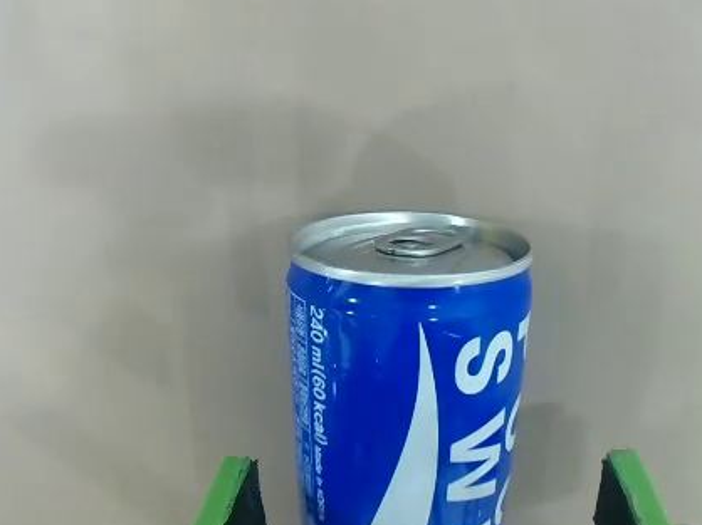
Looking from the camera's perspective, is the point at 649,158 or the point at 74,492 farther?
the point at 74,492

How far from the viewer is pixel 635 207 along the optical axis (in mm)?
137

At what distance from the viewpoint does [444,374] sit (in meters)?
0.105

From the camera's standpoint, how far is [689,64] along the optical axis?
12.4 cm

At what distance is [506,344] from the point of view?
110 millimetres

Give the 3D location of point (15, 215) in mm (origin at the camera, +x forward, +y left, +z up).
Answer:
(165, 101, 16)

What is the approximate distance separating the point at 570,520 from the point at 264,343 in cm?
10.7

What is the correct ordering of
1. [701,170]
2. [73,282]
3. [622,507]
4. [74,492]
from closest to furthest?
1. [622,507]
2. [701,170]
3. [73,282]
4. [74,492]

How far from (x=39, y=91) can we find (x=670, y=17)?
0.165 metres

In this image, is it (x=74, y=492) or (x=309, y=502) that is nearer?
(x=309, y=502)

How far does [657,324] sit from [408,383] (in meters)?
0.080

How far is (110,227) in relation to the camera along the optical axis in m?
0.161

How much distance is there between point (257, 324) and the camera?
6.40 inches

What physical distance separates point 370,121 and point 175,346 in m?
0.084

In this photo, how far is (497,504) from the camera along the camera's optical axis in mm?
123

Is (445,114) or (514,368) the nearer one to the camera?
(514,368)

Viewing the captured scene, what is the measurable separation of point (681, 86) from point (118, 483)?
20.8 cm

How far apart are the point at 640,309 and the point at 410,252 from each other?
69 millimetres

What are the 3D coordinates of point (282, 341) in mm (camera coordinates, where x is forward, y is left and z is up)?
(163, 18, -21)

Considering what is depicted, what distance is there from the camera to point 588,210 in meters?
0.139

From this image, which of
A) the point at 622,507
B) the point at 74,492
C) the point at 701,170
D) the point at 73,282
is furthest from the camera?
the point at 74,492

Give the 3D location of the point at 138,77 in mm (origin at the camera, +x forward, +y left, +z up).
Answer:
(148, 55, 48)

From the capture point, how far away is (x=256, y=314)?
0.530 ft
